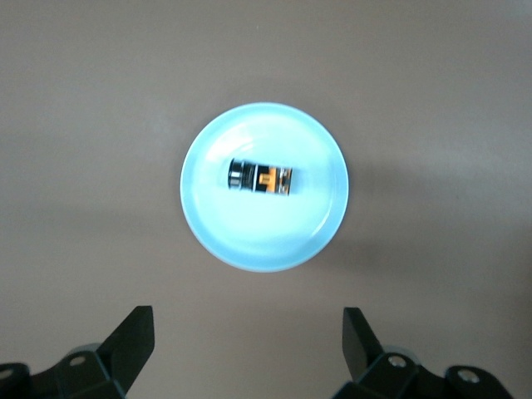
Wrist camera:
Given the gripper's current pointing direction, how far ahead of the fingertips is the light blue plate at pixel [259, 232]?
Around 0.213 metres.
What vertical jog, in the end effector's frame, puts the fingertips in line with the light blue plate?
Up: 0.010 metres.
